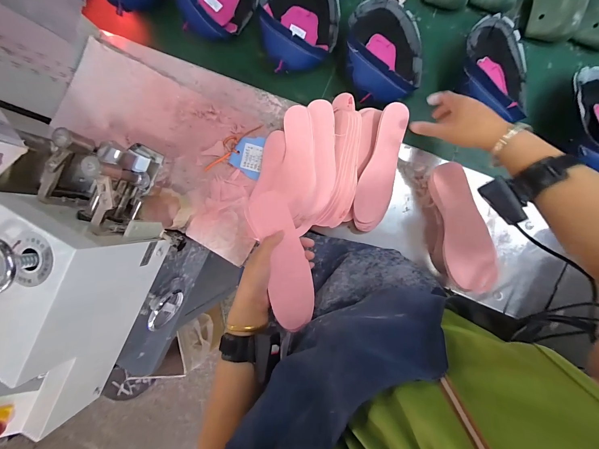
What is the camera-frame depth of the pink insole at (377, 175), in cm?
52.2
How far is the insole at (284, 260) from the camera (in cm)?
44.5
